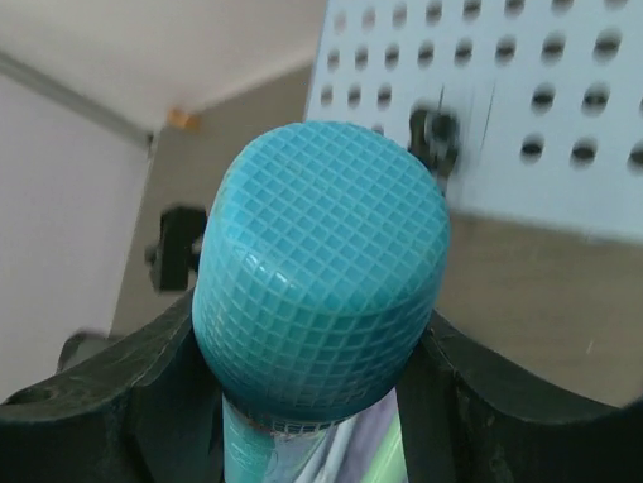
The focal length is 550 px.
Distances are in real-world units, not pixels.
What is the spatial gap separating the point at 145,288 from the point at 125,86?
353mm

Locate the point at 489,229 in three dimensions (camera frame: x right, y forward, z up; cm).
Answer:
(16.0, 52.0, 1.2)

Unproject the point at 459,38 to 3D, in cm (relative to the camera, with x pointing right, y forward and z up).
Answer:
(13.1, 51.4, 19.3)

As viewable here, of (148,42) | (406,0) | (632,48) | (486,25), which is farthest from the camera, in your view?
(148,42)

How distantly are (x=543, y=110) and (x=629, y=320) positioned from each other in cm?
18.1

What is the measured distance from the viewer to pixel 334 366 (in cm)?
9.3

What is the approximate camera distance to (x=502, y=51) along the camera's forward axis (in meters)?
0.484

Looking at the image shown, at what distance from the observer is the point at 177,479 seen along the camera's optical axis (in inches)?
3.54

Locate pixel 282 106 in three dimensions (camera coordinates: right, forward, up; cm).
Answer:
(-5.7, 79.3, 19.7)

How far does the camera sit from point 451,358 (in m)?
0.089

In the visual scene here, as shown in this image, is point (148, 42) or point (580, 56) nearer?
point (580, 56)

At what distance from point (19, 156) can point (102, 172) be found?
0.490ft

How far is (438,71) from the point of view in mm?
528

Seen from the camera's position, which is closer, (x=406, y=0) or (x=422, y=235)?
(x=422, y=235)

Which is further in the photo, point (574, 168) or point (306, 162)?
point (574, 168)

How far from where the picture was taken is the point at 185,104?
965 mm

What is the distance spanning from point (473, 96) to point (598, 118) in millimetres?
115

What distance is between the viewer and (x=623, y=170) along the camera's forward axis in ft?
1.333

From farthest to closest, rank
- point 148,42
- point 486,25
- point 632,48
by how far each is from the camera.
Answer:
point 148,42 > point 486,25 > point 632,48

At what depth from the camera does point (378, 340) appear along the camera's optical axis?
0.090 m

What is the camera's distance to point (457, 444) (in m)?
0.074
